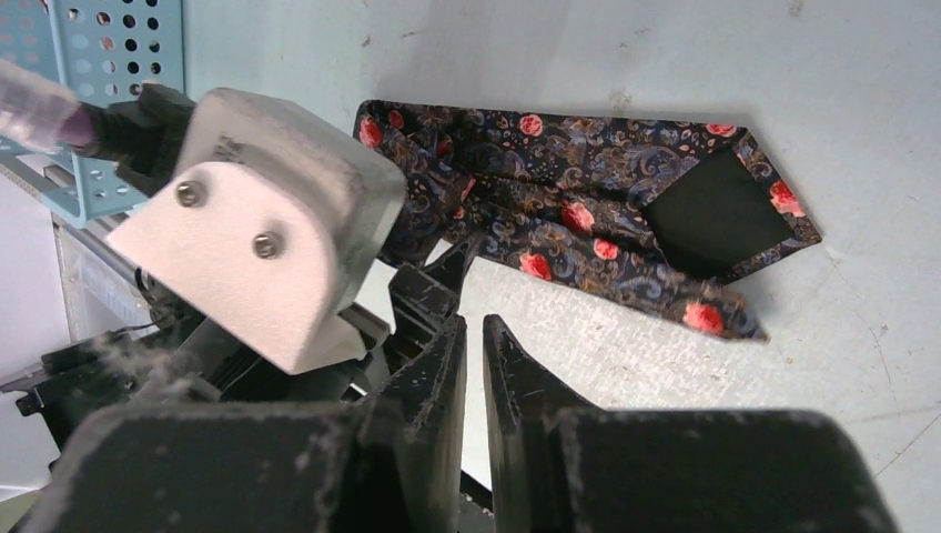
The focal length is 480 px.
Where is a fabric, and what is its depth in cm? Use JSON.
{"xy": [583, 189], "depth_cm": 23.5}
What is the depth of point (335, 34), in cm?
28.5
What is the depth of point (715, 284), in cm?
21.4
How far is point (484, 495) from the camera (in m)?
0.34
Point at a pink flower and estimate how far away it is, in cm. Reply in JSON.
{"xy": [786, 202], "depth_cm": 19.5}
